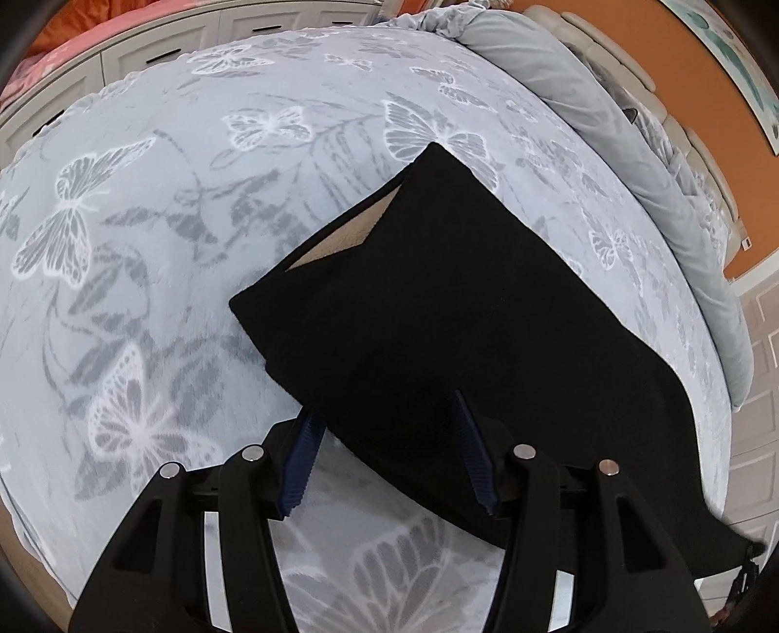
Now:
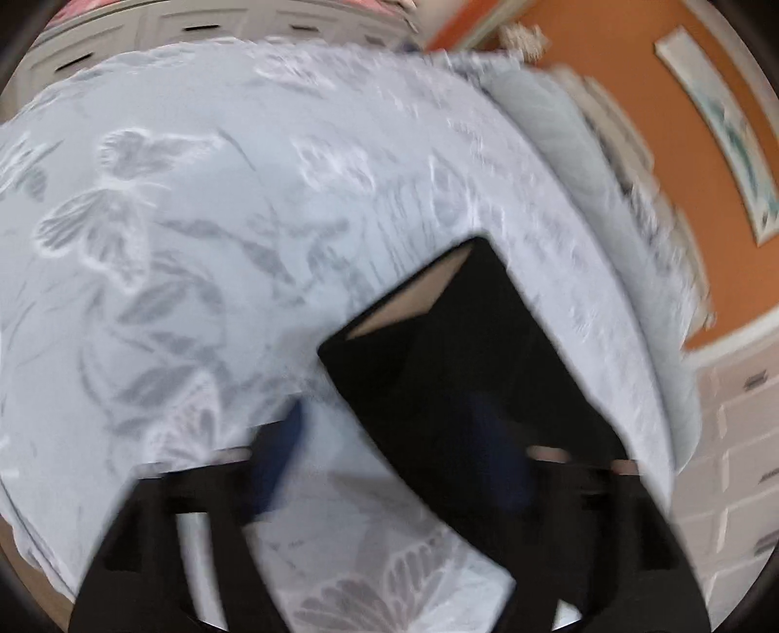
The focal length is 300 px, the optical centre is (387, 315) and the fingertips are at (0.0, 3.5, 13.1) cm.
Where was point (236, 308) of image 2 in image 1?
[160, 278]
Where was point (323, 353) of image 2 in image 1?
[234, 304]
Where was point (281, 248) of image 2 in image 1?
[204, 211]
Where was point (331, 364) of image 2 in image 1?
[243, 314]
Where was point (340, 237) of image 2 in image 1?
[269, 186]
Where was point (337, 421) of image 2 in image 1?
[266, 381]
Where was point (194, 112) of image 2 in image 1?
[133, 124]
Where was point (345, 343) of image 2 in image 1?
[257, 289]
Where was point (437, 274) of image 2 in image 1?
[386, 199]
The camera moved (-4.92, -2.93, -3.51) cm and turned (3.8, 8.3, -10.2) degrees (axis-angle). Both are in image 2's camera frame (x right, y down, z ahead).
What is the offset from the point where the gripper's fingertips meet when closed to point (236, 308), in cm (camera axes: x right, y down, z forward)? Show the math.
In image 1: (160, 278)
Lens distortion: too large to triangulate
Estimated depth ≈ 13.7 cm
Right of the camera ≈ -7.6 cm
Down from the camera ≈ -0.3 cm
From the fingertips = (right, down, depth) - fingertips = (-7.6, -0.3, 13.7) - (0.0, 3.5, 13.1) = (-7.6, -3.8, 0.6) cm
If I closed now, would that point be between the fingertips? no
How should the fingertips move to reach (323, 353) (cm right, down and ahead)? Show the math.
In image 1: (234, 304)
Lens distortion: small
Without the rotation = (234, 304) rotated by (-3.8, -8.3, 10.2) degrees = (178, 290)
Parallax in x = 178 - 323 = -145 px
Pixels from centre = 178 - 387 = -209 px
Depth = (focal length * move right - pixels from centre * move ahead) / parallax = (300 * (-4.92) - (-209) * (-3.51)) / (-145) = (-1476 - 733.59) / (-145) = -2209.59 / (-145) = 15.2 cm
Right of the camera = (x - centre x) * depth / focal length = (323 - 387) * 15.2 / 300 = -3.2 cm
Down from the camera = (y - centre y) * depth / focal length = (353 - 315) * 15.2 / 300 = 1.9 cm
From the fingertips = (right, down, depth) - fingertips = (-3.2, 1.9, 15.2) - (0.0, 3.5, 13.1) = (-3.2, -1.6, 2.1) cm
If I closed now, would that point be between the fingertips? no
